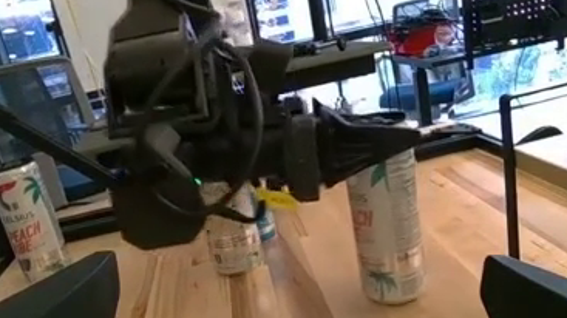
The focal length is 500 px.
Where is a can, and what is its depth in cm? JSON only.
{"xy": [382, 186], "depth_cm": 39.8}
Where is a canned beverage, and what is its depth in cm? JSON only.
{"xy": [25, 209], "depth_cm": 57.5}
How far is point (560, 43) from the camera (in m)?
2.645
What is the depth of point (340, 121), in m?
0.375
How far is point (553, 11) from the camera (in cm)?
234.6
